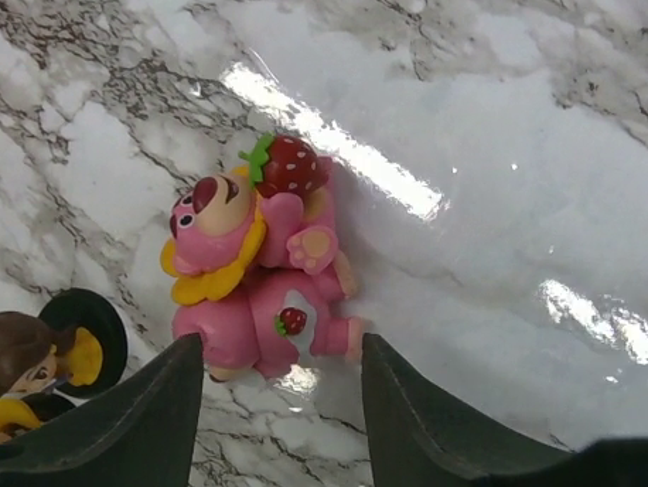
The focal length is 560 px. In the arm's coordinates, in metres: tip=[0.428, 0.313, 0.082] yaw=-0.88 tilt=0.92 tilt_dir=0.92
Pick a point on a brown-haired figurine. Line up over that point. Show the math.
Brown-haired figurine: at (3, 350)
Going straight down, the gripper lands at: (310, 337)
Error right in the image ≈ -0.099 m
Error up in the image ≈ -0.004 m
Image right, in the arm's axes = (cos(yaw), sin(yaw)) = (cos(-0.88), sin(-0.88)) = (0.637, -0.771)
Image up, in the arm's axes = (-sin(yaw), cos(yaw)) = (0.771, 0.637)
Move = error right * image right + error up * image up = -0.099 * (0.637, -0.771) + (-0.004) * (0.771, 0.637) = (-0.066, 0.074) m
New position = tip + move = (0.428, 0.313) + (-0.066, 0.074) = (0.362, 0.387) m
Distance to move = sqrt((-0.066)^2 + 0.074^2) = 0.099 m
Lined up already (within 0.02 m)? 0.099 >= 0.02, so no
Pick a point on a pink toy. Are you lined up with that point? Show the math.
Pink toy: at (261, 278)
Going straight down, the gripper lands at: (310, 337)
Error right in the image ≈ -0.018 m
Error up in the image ≈ 0.019 m
Image right, in the arm's axes = (cos(yaw), sin(yaw)) = (cos(-0.88), sin(-0.88)) = (0.637, -0.771)
Image up, in the arm's axes = (-sin(yaw), cos(yaw)) = (0.771, 0.637)
Move = error right * image right + error up * image up = -0.018 * (0.637, -0.771) + 0.019 * (0.771, 0.637) = (0.003, 0.026) m
New position = tip + move = (0.428, 0.313) + (0.003, 0.026) = (0.431, 0.339) m
Distance to move = sqrt(0.003^2 + 0.026^2) = 0.026 m
Lined up (within 0.02 m)? 0.026 >= 0.02, so no
